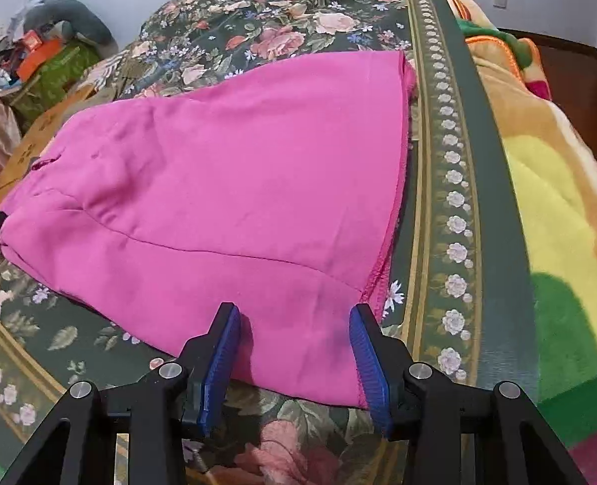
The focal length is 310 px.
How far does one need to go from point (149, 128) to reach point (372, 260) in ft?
0.657

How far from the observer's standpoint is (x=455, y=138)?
189mm

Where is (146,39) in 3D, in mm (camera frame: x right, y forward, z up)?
(-372, 570, 500)

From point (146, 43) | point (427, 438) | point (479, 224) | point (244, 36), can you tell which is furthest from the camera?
point (146, 43)

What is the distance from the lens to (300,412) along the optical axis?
98mm

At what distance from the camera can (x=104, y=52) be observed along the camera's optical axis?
4.301ft

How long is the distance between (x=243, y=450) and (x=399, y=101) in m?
0.219

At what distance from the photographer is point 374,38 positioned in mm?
272

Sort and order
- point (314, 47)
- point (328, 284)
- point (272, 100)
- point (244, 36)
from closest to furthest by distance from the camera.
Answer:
point (328, 284), point (272, 100), point (314, 47), point (244, 36)

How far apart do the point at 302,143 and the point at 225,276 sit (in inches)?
3.88

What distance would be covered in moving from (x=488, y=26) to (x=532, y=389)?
42.4cm

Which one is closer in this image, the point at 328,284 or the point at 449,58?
the point at 328,284

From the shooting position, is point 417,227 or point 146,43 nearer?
point 417,227

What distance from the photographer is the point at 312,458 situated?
0.287 ft

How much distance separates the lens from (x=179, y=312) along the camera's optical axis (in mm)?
126

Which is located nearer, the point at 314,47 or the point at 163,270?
the point at 163,270

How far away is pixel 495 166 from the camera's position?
16.9 centimetres

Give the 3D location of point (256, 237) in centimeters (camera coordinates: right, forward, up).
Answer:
(-2.0, 14.6, 0.2)

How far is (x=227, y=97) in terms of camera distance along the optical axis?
0.800ft

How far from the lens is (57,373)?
0.328 feet

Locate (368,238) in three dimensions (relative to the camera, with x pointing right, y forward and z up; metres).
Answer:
(0.032, 0.140, 0.002)

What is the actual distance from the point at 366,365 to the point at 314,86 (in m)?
0.208
